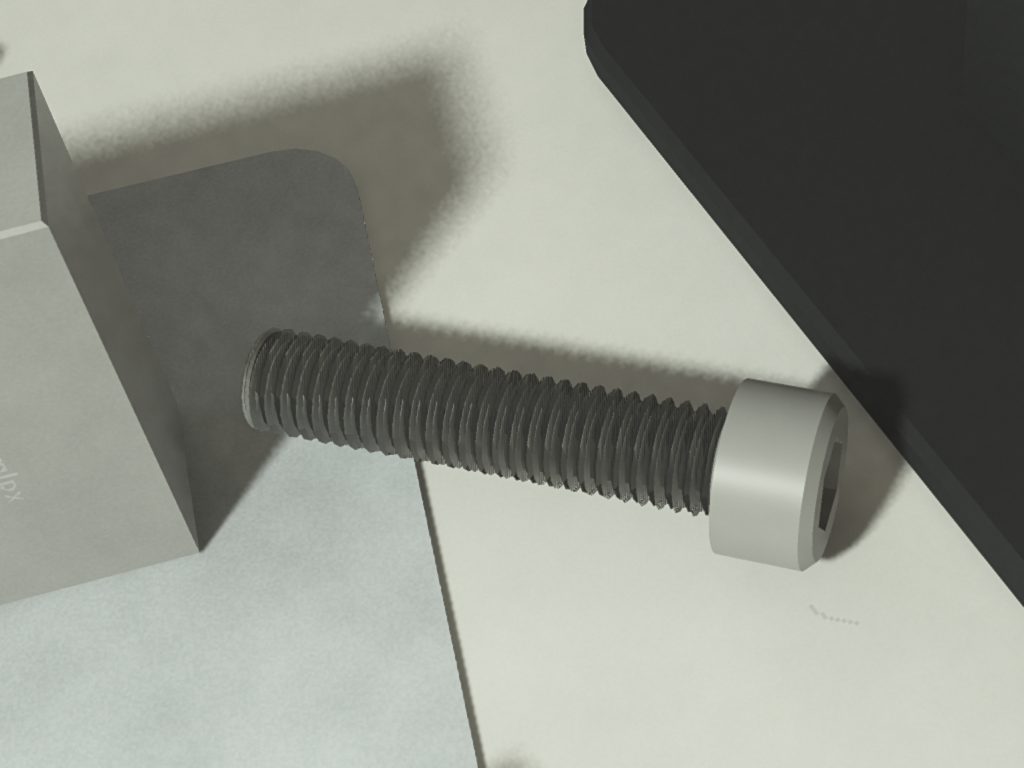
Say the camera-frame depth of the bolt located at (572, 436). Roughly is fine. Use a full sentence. The range from the camera to the bolt located at (572, 436) is 0.34 m.
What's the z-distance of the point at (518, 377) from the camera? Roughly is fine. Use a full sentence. The estimated depth of the point at (518, 377) from the camera is 0.36 m.
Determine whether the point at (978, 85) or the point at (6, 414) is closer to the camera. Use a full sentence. Looking at the point at (978, 85) and the point at (6, 414), what sits nearer the lens is the point at (6, 414).
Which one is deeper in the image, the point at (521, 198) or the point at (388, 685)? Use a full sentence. In this photo, of the point at (388, 685) and the point at (521, 198), the more distant one is the point at (521, 198).
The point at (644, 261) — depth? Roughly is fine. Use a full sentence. The camera sees the point at (644, 261) at a depth of 0.40 m.
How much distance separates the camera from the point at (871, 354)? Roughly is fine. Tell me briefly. The point at (871, 354) is at a depth of 0.36 m.
